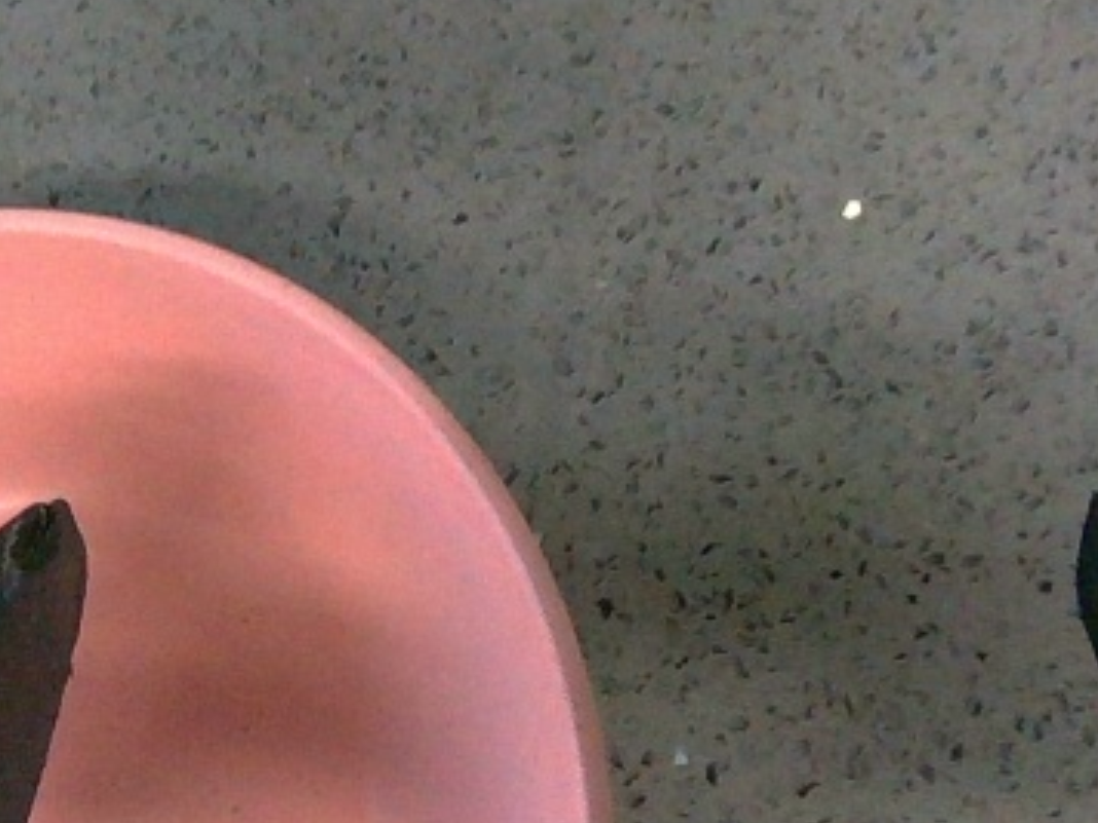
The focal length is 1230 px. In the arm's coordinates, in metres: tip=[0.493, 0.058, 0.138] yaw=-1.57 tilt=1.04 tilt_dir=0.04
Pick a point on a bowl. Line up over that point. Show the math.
Bowl: pixel (328, 762)
Spot straight below the gripper: (533, 591)
Error right in the picture ≈ -0.027 m
Error up in the picture ≈ -0.009 m
Picture right, in the arm's axes = (cos(yaw), sin(yaw)) = (cos(-1.57), sin(-1.57)) = (0.001, -1.000)
Picture up, in the arm's axes = (-sin(yaw), cos(yaw)) = (1.000, 0.001)
Move = error right · picture right + error up · picture up = -0.027 · (0.001, -1.000) + (-0.009) · (1.000, 0.001) = (-0.009, 0.027) m
Target = tip + move = (0.493, 0.058) + (-0.009, 0.027) = (0.484, 0.085) m
Distance to move = √((-0.009)² + 0.027²) = 0.028 m
Lined up before moving (within 0.02 m)? 0.028 ≥ 0.02, so no
